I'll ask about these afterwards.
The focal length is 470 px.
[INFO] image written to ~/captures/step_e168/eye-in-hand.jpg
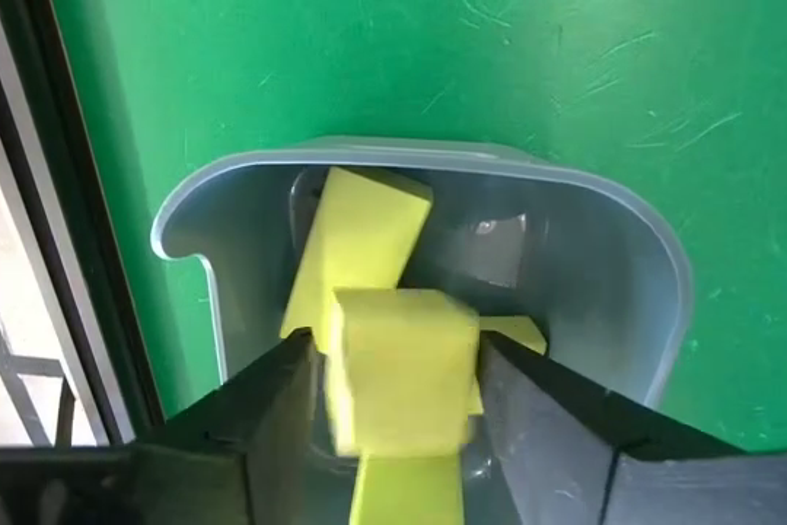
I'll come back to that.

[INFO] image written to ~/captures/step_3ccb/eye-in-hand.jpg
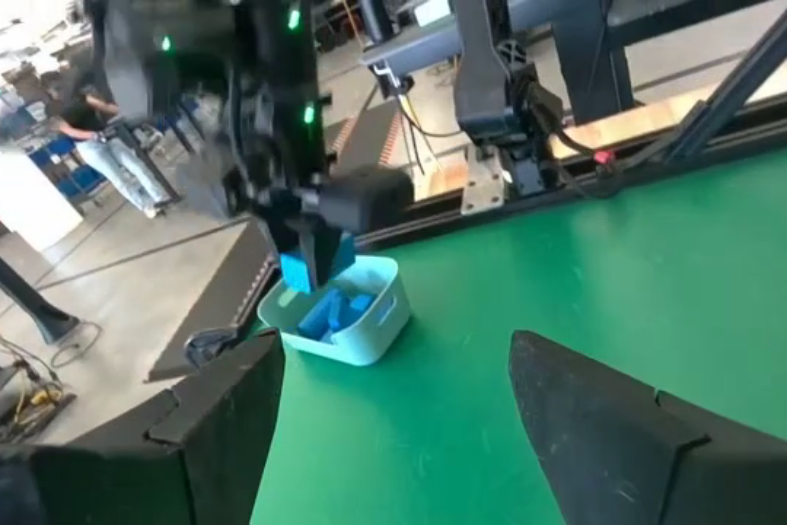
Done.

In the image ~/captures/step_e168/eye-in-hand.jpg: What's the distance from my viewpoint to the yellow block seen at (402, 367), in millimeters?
98 mm

